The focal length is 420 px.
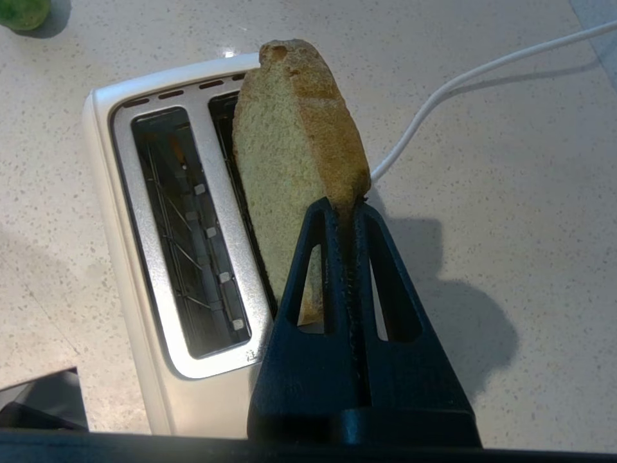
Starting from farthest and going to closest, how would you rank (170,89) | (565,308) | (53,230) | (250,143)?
1. (565,308)
2. (53,230)
3. (170,89)
4. (250,143)

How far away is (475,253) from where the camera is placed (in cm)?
39.2

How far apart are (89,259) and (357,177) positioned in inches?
12.64

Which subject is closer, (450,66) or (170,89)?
(170,89)

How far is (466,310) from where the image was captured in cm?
37.9

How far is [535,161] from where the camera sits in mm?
425

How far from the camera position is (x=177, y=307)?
0.651 feet

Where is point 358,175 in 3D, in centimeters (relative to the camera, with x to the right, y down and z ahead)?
(1.3, -1.4, 10.8)

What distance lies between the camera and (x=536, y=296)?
0.391 metres

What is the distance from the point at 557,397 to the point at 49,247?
47.0cm

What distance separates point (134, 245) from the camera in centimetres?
20.0

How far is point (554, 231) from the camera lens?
0.409m

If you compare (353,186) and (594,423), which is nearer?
(353,186)

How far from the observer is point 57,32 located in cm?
40.0

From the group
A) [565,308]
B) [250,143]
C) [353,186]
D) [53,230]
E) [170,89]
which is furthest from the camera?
[565,308]

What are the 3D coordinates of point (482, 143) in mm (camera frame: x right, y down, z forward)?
(177, -89, 422)

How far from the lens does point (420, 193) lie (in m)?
0.401

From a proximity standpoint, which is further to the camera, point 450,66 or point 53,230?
point 450,66

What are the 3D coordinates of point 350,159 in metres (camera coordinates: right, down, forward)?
(0.011, -0.019, 0.108)

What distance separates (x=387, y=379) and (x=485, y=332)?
13.53 inches

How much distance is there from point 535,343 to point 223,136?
1.104 ft

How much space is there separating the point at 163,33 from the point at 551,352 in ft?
1.588

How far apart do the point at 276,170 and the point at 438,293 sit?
28.5 cm
